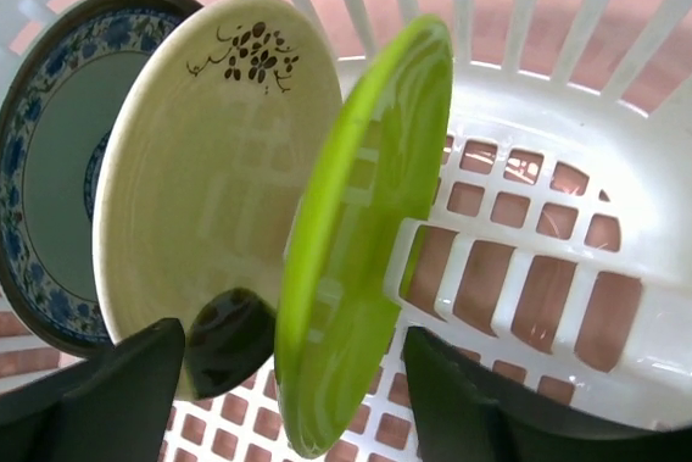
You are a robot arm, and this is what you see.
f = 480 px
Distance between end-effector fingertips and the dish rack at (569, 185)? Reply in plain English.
The distance separating the dish rack at (569, 185) from the fingertips is 16 cm.
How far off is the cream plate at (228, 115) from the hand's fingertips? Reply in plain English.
The distance separating the cream plate at (228, 115) from the fingertips is 8 cm.
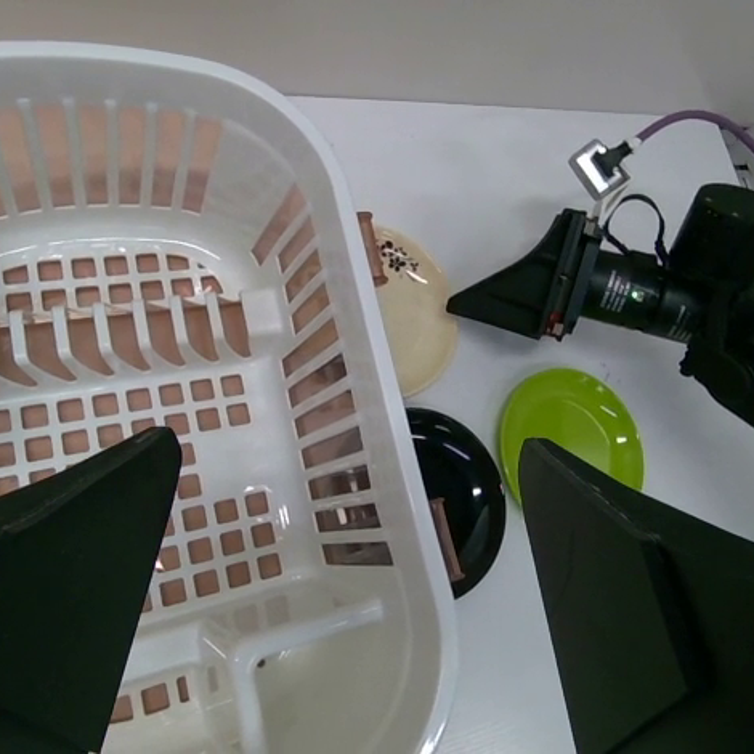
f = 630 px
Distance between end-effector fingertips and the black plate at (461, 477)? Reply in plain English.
The distance separating the black plate at (461, 477) from the fingertips is 37 cm.
